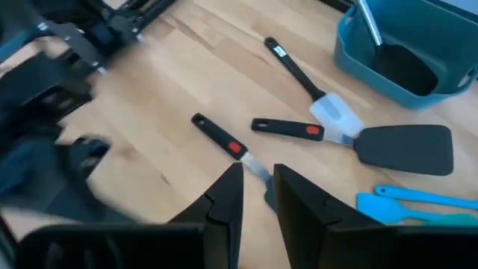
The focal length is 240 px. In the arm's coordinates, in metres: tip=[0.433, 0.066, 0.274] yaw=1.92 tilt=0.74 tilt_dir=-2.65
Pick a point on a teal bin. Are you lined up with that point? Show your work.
Teal bin: at (386, 84)
Going straight down, the gripper lands at: (269, 211)
Offset right in the picture ≈ 0.197 m
Offset up in the picture ≈ 0.192 m
Picture right, in the arm's axes = (cos(yaw), sin(yaw)) = (cos(1.92), sin(1.92)) = (-0.342, 0.940)
Picture up, in the arm's axes = (-sin(yaw), cos(yaw)) = (-0.940, -0.342)
Move = offset right * picture right + offset up * picture up = 0.197 * (-0.342, 0.940) + 0.192 * (-0.940, -0.342) = (-0.248, 0.120) m
New position = tip + move = (0.433, 0.066) + (-0.248, 0.120) = (0.185, 0.186) m
Length of the move = sqrt((-0.248)^2 + 0.120^2) = 0.276 m
Lined up (within 0.02 m)? 0.276 >= 0.02, so no
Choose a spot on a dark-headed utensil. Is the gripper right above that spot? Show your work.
Dark-headed utensil: at (370, 27)
Going straight down, the gripper lands at: (269, 211)
Offset right in the picture ≈ 0.184 m
Offset up in the picture ≈ 0.291 m
Picture right, in the arm's axes = (cos(yaw), sin(yaw)) = (cos(1.92), sin(1.92)) = (-0.342, 0.940)
Picture up, in the arm's axes = (-sin(yaw), cos(yaw)) = (-0.940, -0.342)
Move = offset right * picture right + offset up * picture up = 0.184 * (-0.342, 0.940) + 0.291 * (-0.940, -0.342) = (-0.336, 0.073) m
New position = tip + move = (0.433, 0.066) + (-0.336, 0.073) = (0.097, 0.139) m
Length of the move = sqrt((-0.336)^2 + 0.073^2) = 0.344 m
Lined up (within 0.02 m)? 0.344 >= 0.02, so no
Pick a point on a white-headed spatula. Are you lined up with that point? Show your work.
White-headed spatula: at (322, 101)
Going straight down, the gripper lands at: (269, 211)
Offset right in the picture ≈ 0.100 m
Offset up in the picture ≈ 0.184 m
Picture right, in the arm's axes = (cos(yaw), sin(yaw)) = (cos(1.92), sin(1.92)) = (-0.342, 0.940)
Picture up, in the arm's axes = (-sin(yaw), cos(yaw)) = (-0.940, -0.342)
Move = offset right * picture right + offset up * picture up = 0.100 * (-0.342, 0.940) + 0.184 * (-0.940, -0.342) = (-0.207, 0.031) m
New position = tip + move = (0.433, 0.066) + (-0.207, 0.031) = (0.226, 0.097) m
Length of the move = sqrt((-0.207)^2 + 0.031^2) = 0.209 m
Lined up (within 0.02 m)? 0.209 >= 0.02, so no
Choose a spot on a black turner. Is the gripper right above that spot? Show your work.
Black turner: at (404, 148)
Going straight down, the gripper lands at: (269, 211)
Offset right in the picture ≈ 0.204 m
Offset up in the picture ≈ 0.087 m
Picture right, in the arm's axes = (cos(yaw), sin(yaw)) = (cos(1.92), sin(1.92)) = (-0.342, 0.940)
Picture up, in the arm's axes = (-sin(yaw), cos(yaw)) = (-0.940, -0.342)
Move = offset right * picture right + offset up * picture up = 0.204 * (-0.342, 0.940) + 0.087 * (-0.940, -0.342) = (-0.152, 0.162) m
New position = tip + move = (0.433, 0.066) + (-0.152, 0.162) = (0.281, 0.228) m
Length of the move = sqrt((-0.152)^2 + 0.162^2) = 0.222 m
Lined up (within 0.02 m)? 0.222 >= 0.02, so no
